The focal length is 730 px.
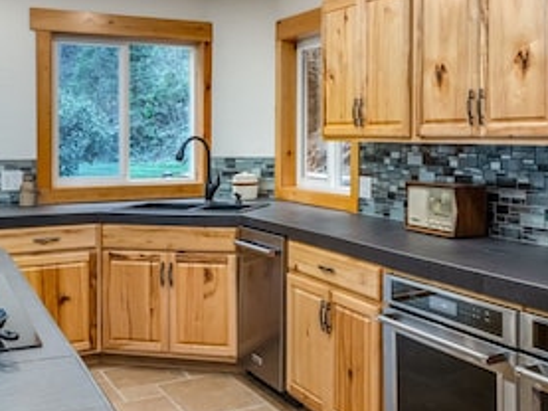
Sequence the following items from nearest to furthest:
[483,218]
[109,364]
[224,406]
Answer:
[483,218] → [224,406] → [109,364]

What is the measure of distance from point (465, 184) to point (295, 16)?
84.1 inches

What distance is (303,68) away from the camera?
4937 mm

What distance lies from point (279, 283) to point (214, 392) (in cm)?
76

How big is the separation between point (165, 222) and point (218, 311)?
0.58 meters

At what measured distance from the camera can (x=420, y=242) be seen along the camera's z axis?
2.93 m

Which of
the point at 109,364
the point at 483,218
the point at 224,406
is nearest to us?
the point at 483,218

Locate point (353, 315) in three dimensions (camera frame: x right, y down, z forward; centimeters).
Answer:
(33, 45, 303)

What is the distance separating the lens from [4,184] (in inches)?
186

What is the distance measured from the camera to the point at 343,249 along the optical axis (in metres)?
3.06

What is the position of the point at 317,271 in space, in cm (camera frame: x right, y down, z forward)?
(20, 29, 333)

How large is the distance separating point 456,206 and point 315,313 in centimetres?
83

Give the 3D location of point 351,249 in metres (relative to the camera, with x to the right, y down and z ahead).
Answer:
(0.32, 0.18, 2.99)

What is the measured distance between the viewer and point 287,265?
360 cm

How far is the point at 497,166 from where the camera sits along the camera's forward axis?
119 inches

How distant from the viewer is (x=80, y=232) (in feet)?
14.3

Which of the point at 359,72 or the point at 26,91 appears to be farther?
the point at 26,91

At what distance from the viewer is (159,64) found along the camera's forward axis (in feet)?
16.9

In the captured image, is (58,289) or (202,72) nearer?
(58,289)

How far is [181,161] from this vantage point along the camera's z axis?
5.15 meters

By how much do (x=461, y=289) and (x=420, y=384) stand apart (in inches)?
17.7

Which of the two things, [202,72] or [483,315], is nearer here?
[483,315]

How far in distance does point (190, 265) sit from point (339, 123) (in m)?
1.24
